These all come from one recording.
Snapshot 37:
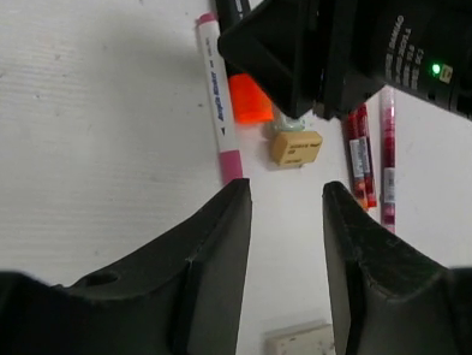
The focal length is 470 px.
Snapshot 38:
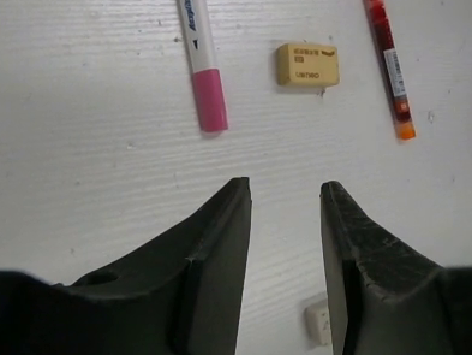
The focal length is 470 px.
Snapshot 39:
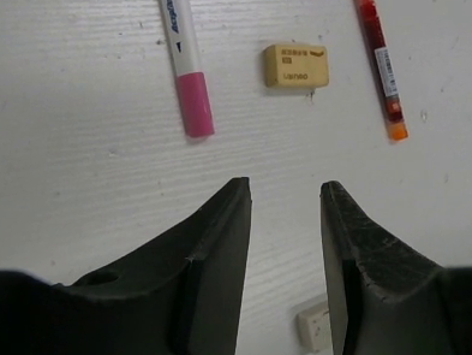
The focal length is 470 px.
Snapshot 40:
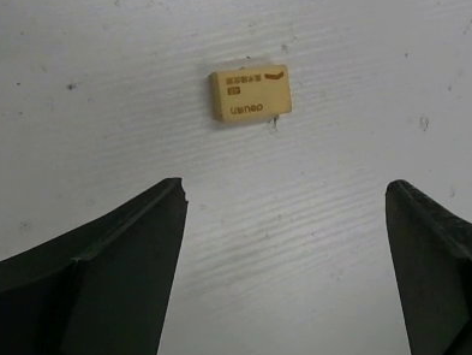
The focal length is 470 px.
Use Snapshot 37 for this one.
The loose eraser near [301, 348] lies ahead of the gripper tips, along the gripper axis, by 0.2 inches.
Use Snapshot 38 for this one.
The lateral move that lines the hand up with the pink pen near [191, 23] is 1.9 inches to the left.
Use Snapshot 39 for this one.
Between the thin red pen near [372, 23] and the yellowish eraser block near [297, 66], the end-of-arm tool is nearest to the yellowish eraser block.
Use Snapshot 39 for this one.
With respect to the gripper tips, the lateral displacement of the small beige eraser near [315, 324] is 0.5 inches to the right.
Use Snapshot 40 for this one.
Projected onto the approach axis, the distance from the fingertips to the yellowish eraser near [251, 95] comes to 2.4 inches.
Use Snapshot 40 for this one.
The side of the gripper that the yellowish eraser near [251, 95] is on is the left.
